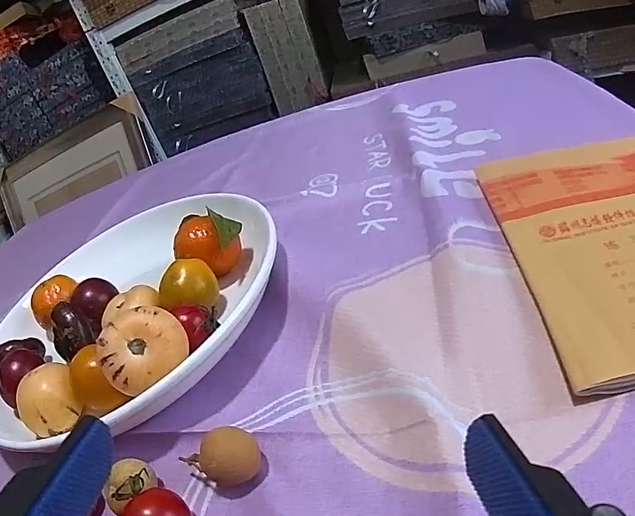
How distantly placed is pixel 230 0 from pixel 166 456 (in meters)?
1.29

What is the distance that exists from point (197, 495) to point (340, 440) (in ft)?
0.23

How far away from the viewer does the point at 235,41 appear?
1224mm

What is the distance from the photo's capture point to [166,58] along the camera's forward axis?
1251 mm

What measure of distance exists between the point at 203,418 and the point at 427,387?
11.4cm

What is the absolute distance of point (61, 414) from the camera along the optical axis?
0.723ft

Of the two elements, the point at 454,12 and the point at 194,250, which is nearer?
the point at 194,250

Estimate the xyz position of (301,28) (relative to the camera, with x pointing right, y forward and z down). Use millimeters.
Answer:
(-36, 1211, -655)

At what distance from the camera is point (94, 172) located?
4.352 ft

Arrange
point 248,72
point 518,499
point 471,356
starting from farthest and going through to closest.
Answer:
point 248,72
point 471,356
point 518,499

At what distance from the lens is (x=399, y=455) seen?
174mm

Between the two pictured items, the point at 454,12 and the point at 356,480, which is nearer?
the point at 356,480

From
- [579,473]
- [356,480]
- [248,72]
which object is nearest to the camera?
[579,473]

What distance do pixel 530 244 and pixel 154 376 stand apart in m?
0.21

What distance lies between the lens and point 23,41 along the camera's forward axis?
51.89 inches

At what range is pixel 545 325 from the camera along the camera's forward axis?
0.662 feet

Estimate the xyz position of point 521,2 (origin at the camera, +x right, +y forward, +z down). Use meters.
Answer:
(0.533, 0.993, -0.668)

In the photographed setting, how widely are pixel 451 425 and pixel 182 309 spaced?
6.01 inches

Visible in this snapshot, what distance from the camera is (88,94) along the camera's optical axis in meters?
1.34

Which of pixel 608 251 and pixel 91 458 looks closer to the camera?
pixel 91 458

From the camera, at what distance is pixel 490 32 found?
1.13 meters

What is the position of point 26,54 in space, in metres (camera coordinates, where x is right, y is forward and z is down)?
(-1.021, 1.314, -0.760)

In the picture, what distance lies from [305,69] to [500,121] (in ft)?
3.22
